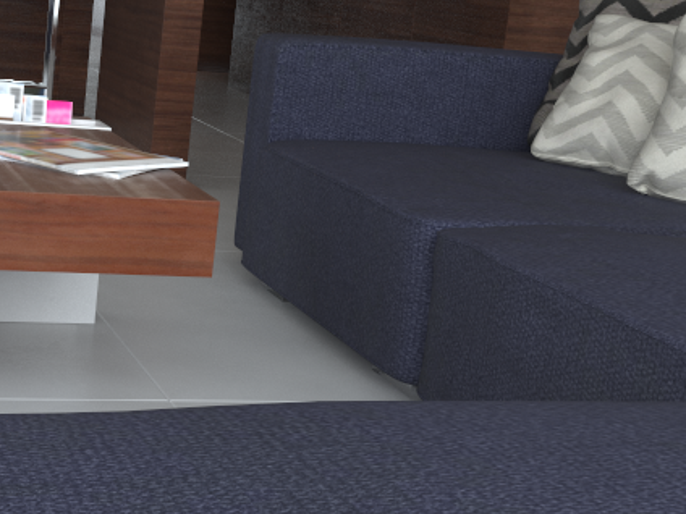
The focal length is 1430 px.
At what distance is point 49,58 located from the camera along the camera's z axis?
418cm

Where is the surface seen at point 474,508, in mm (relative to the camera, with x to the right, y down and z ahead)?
(82, 159, 927)

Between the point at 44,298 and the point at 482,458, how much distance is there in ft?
4.94

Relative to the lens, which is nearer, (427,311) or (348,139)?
(427,311)

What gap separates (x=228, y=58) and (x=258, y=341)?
5.81 meters

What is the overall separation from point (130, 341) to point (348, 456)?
1.40 meters

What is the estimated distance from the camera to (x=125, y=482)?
0.95 meters

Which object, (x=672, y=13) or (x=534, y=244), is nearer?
(x=534, y=244)

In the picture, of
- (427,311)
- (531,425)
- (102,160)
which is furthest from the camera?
(427,311)

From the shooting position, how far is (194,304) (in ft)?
8.80

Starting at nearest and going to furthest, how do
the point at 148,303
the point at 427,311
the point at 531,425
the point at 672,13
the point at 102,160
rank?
the point at 531,425, the point at 102,160, the point at 427,311, the point at 148,303, the point at 672,13

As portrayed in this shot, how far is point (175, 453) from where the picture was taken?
1013 millimetres

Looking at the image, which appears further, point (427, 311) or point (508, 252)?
point (427, 311)

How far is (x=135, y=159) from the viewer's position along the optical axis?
6.54ft

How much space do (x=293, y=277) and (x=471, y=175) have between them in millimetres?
373

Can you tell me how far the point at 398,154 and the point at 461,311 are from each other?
681 mm

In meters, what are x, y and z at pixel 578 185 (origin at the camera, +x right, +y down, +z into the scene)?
(0.40, -0.13, 2.53)

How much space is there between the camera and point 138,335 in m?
2.42

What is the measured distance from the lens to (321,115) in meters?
2.95

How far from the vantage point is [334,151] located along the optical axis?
8.81ft

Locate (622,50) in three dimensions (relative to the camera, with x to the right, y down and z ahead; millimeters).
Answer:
(529, -395, 2798)

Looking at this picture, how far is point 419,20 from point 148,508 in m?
4.47

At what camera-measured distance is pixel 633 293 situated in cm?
177
